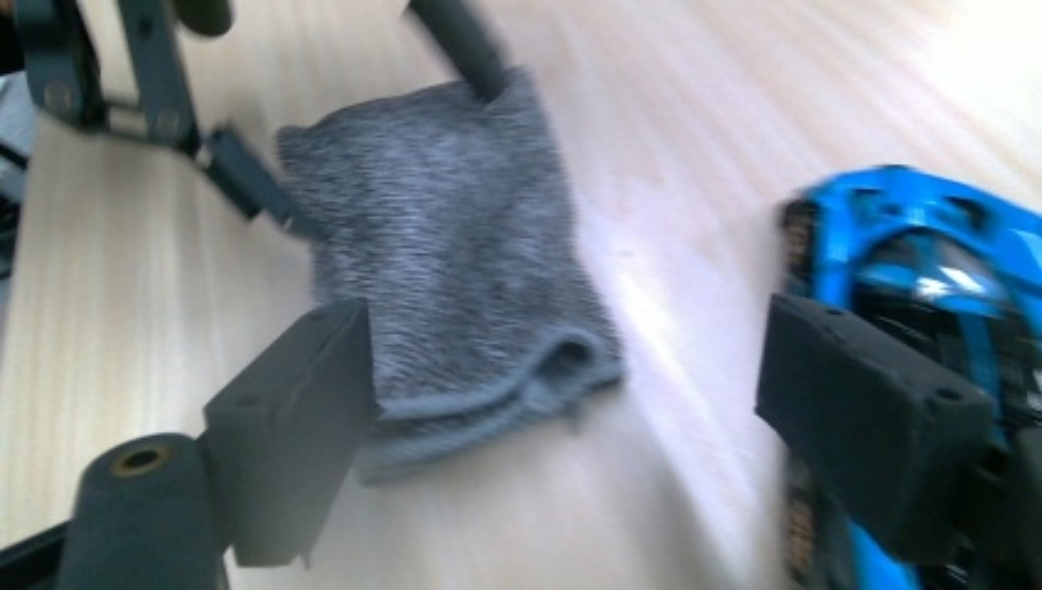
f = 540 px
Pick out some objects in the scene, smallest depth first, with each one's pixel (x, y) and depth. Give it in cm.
1. blue and black device: [949, 271]; 14.6 cm
2. gray folded cloth: [450, 212]; 18.5 cm

